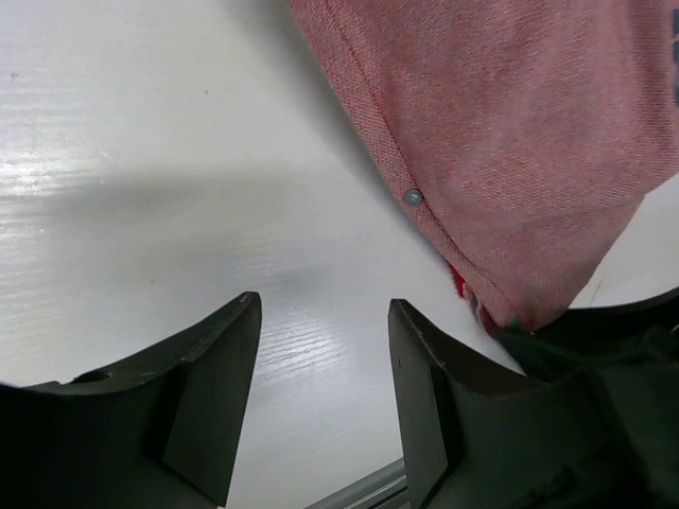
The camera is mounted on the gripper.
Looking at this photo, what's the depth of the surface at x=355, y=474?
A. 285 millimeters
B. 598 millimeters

A

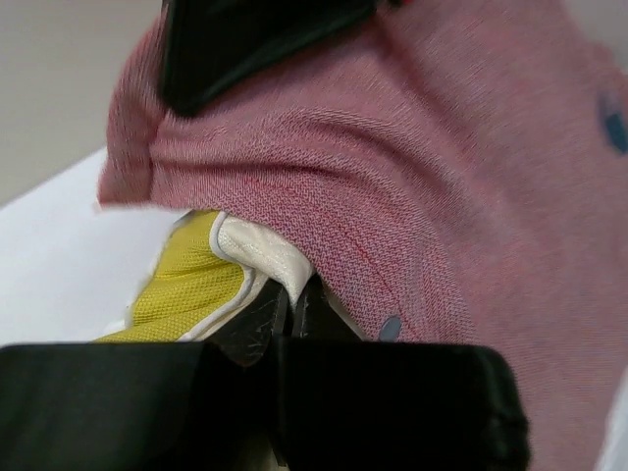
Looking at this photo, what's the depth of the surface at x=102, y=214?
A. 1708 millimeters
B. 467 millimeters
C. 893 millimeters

B

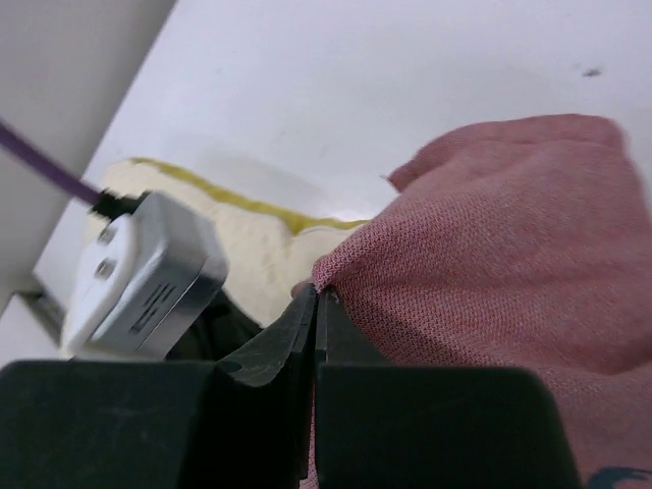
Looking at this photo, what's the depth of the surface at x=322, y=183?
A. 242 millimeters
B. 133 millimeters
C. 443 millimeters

C

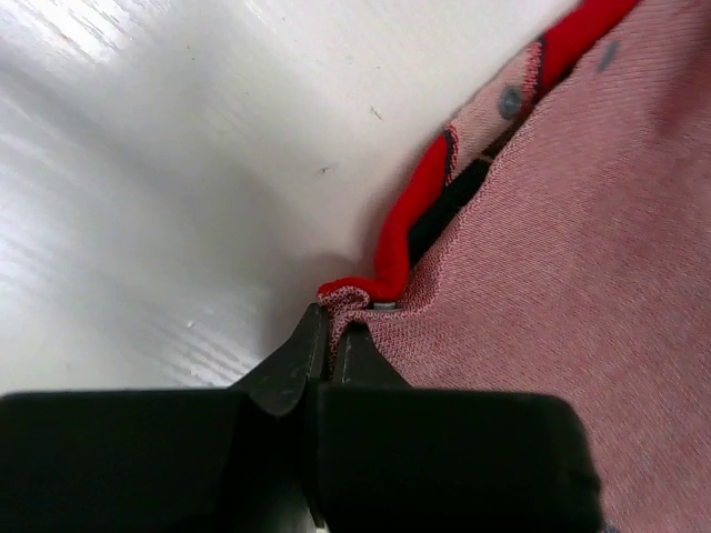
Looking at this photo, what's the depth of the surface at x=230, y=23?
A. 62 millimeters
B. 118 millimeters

B

